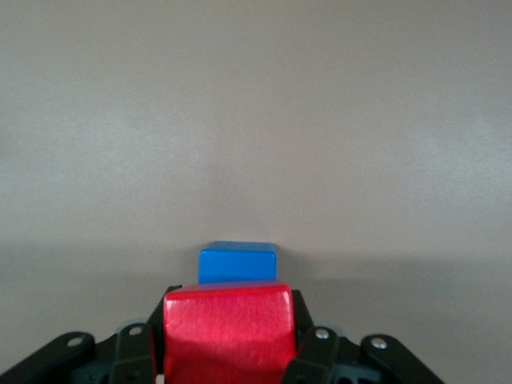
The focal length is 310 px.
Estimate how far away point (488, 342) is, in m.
0.233
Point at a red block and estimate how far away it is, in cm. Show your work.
Position in the image: (230, 331)
Edges: (165, 332), (294, 332)
Span in pixels = 294 − 165 = 129 px
Real span ≈ 5.0 cm
Distance from the camera = focal length × real span ÷ span in pixels = 310 × 5.0 ÷ 129 = 12.0 cm
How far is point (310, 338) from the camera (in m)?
0.112
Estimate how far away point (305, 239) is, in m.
0.239
